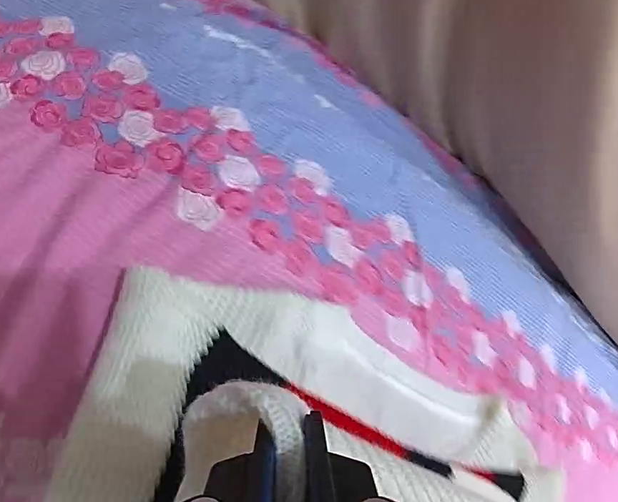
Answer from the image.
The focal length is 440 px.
Do you think the point at column 350, row 478 or the point at column 571, row 124 is closer to the camera?

point at column 350, row 478

Estimate the true distance between the point at column 161, row 113 and the point at column 168, row 160. (Unit: cm) Just the number.

5.3

Estimate depth: the point at column 53, row 234. (Unit: cm) Just the number.

23.2

If I'm looking through this camera, how far away is the point at column 161, row 113? (Unit: cm) Just the number.

33.5

Between the point at column 468, row 111 and the point at column 168, row 160, what's closest to the camera?

point at column 168, row 160

How far does the point at column 339, row 187 lie from the point of view of this shot? (Unit: cm) Just the number.

41.3

